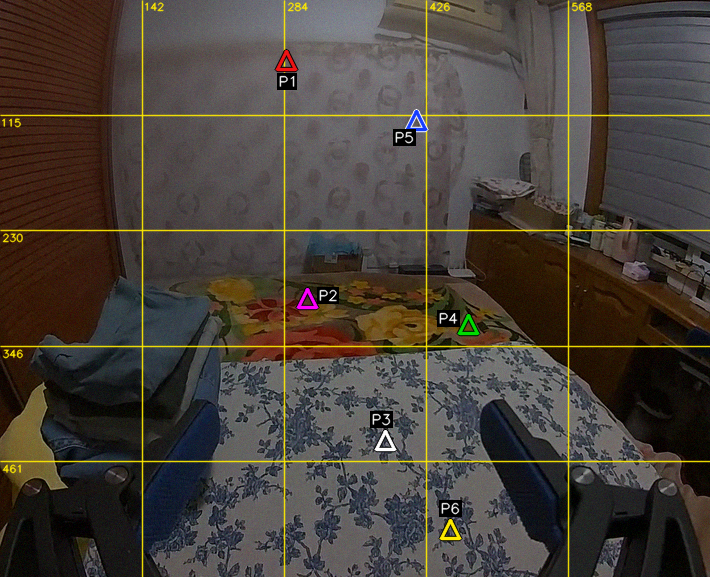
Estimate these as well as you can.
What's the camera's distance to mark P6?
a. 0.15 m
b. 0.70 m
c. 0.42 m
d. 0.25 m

d.

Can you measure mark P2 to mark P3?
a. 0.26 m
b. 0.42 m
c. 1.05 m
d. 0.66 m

c.

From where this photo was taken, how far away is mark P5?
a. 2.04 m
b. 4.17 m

a.

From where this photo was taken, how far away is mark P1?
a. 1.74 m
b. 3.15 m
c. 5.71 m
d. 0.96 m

a.

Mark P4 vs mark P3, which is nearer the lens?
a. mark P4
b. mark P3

b.

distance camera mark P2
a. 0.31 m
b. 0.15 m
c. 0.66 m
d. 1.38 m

d.

